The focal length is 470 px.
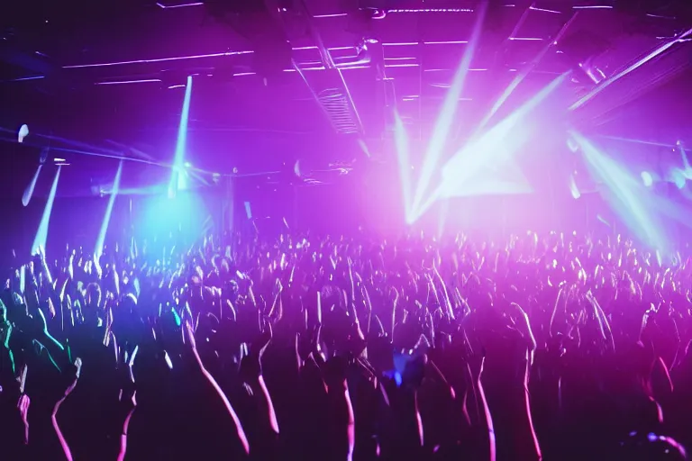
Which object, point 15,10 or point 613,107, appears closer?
point 15,10

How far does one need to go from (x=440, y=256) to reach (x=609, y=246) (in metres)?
3.80

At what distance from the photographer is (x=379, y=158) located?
11891 millimetres

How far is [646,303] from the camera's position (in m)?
3.30

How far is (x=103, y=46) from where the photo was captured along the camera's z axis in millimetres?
5387

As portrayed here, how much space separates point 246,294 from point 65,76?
4.31 m

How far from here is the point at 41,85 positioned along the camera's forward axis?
249 inches

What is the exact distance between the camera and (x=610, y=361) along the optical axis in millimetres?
3045

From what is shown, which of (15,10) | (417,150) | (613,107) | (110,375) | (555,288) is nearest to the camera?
(110,375)

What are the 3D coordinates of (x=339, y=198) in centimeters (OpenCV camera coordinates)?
(-20, -94, 1380)

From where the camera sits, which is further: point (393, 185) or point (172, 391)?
point (393, 185)

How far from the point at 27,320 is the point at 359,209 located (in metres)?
10.8

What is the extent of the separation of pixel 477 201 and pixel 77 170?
969 cm

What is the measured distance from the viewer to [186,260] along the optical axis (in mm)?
6973

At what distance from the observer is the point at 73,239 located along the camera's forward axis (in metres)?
10.9

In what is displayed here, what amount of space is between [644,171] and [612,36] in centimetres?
437

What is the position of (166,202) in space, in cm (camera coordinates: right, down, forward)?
(-457, -72, 1191)

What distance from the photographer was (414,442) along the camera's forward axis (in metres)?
2.69

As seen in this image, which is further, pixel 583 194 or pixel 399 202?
pixel 399 202

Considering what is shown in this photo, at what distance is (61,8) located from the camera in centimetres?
445

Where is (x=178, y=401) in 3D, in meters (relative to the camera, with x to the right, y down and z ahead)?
(-1.12, 1.14, 3.14)

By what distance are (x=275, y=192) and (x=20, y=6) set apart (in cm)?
891

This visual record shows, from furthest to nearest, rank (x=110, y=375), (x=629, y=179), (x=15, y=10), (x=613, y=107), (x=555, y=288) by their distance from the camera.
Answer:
(x=629, y=179) → (x=613, y=107) → (x=15, y=10) → (x=555, y=288) → (x=110, y=375)
